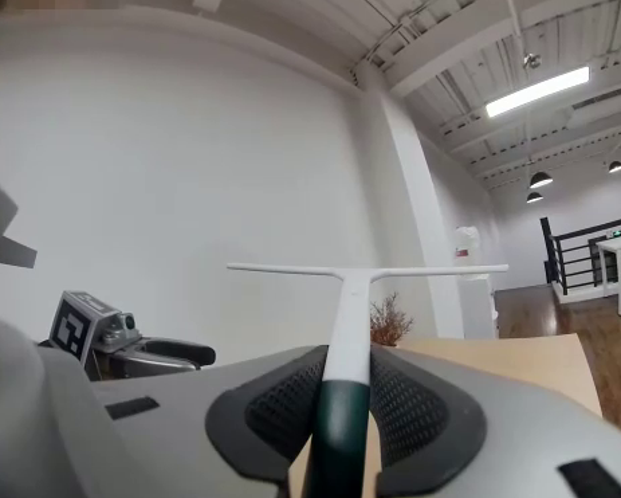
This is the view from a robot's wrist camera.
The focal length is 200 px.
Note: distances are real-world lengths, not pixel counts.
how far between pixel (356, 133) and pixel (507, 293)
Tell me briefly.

Best guess: 4.24 m.

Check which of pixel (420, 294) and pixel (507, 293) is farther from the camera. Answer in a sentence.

The farther one is pixel (507, 293).

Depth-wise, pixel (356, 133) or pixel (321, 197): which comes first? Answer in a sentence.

The nearer one is pixel (321, 197).

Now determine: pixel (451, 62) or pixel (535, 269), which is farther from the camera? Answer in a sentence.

Pixel (535, 269) is further away.

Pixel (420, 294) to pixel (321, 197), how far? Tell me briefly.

approx 0.87 m

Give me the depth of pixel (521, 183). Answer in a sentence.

It's 3.18 m away.

